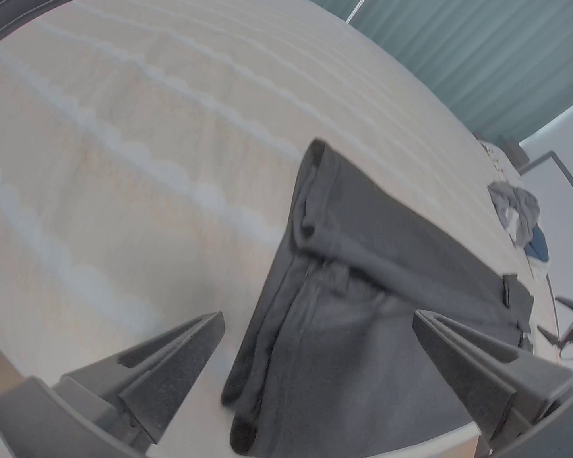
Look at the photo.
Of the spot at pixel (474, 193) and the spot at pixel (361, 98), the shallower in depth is the spot at pixel (361, 98).
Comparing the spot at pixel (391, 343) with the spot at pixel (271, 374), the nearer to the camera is the spot at pixel (271, 374).
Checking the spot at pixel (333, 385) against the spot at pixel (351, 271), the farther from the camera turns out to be the spot at pixel (351, 271).
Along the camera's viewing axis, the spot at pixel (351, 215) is 14.3 centimeters out.
